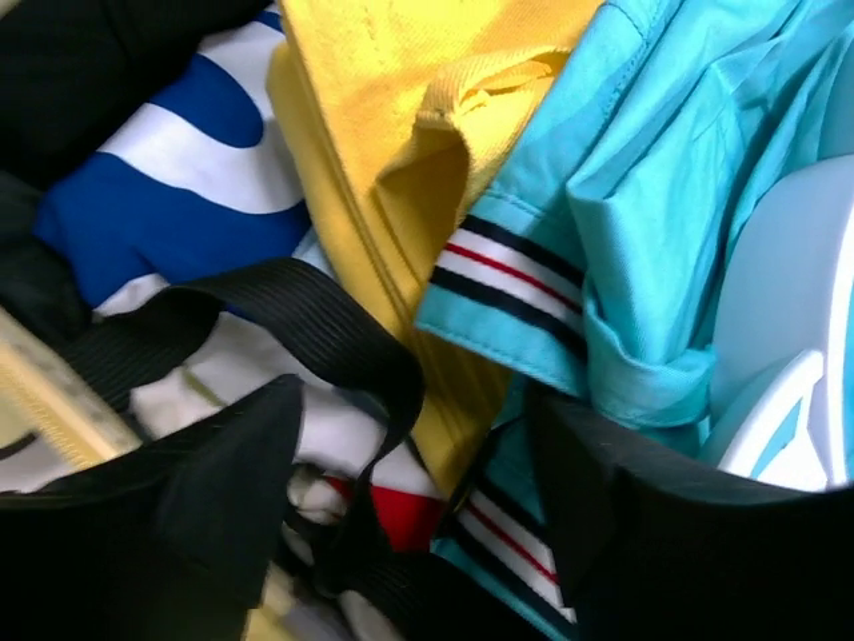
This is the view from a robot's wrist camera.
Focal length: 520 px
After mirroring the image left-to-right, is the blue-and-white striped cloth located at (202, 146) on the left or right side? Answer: Right
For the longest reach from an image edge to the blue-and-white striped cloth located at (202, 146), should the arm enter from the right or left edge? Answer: Right
